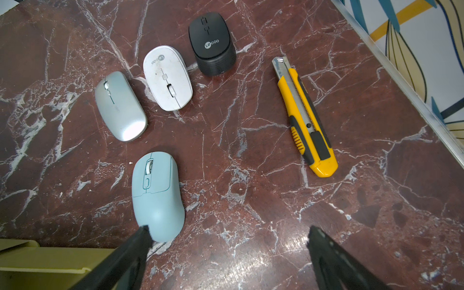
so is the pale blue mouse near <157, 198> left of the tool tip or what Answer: Yes.
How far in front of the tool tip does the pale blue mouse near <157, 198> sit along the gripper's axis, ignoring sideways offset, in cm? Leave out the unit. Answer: 8.5
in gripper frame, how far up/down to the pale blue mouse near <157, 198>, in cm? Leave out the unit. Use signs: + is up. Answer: -5.6
